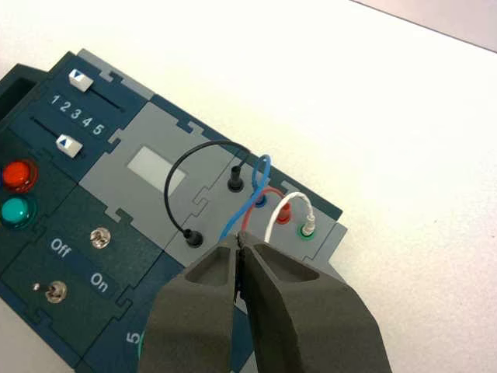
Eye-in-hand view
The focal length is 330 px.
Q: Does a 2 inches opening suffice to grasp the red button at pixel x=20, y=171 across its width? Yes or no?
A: yes
